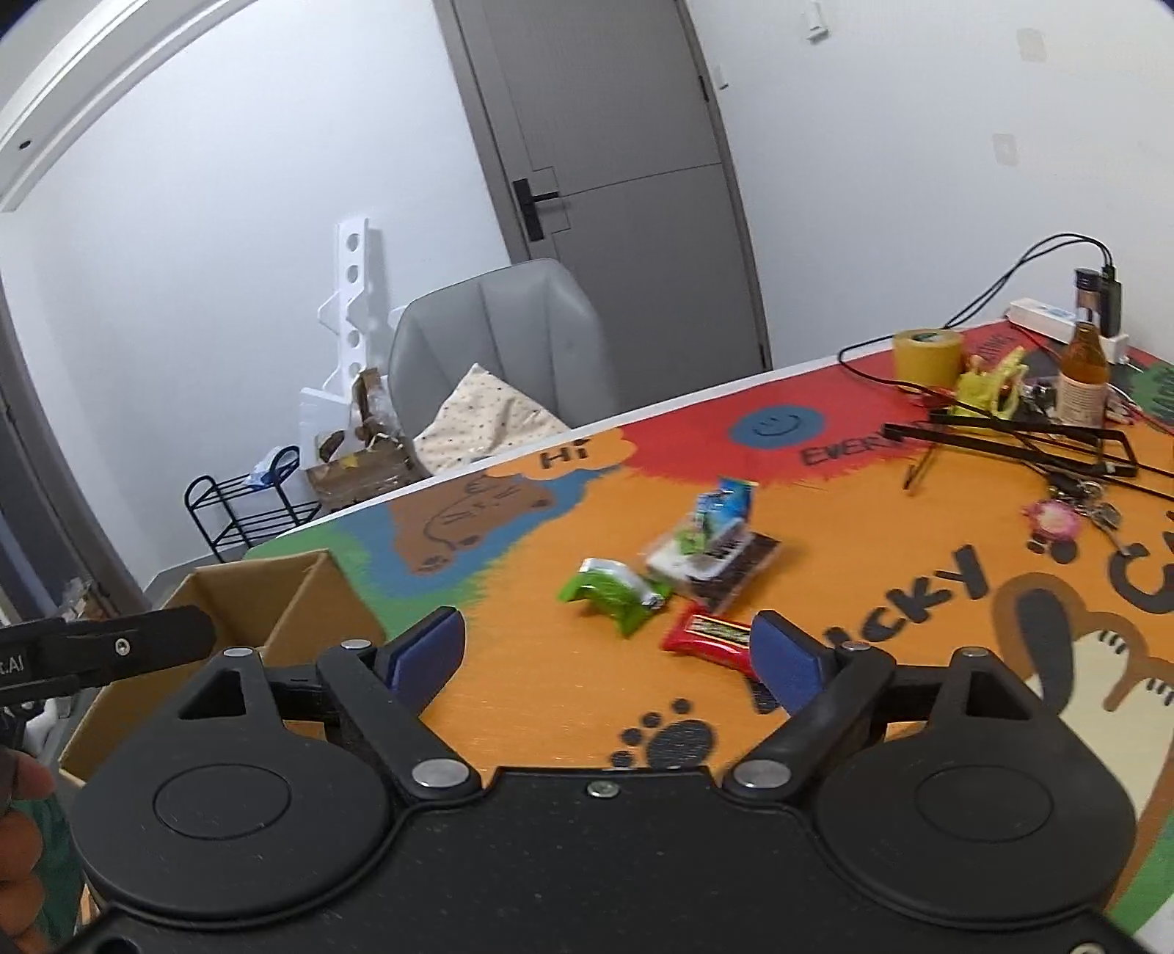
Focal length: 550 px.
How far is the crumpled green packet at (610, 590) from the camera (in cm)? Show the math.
Actual size ≈ 5.7 cm
Edges: (577, 571), (653, 615)
Apparent size = sqrt((653 - 577)^2 + (615 - 571)^2) = 88 px
Depth = focal length * actual size / apparent size = 550 * 5.7 / 88 = 35.6 cm
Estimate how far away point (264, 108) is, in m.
1.416
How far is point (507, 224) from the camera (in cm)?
180.6
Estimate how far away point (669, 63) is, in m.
1.578
